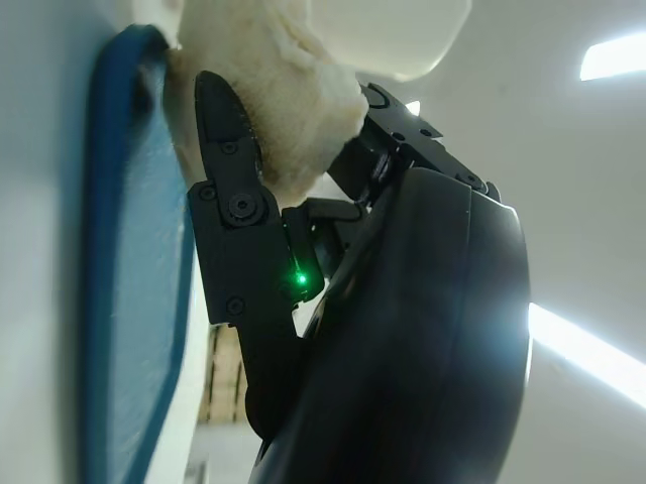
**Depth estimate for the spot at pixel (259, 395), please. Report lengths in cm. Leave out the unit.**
6.9

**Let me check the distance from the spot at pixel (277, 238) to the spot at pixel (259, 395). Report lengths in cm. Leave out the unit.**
3.7

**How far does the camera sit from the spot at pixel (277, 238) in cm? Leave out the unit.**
7.9

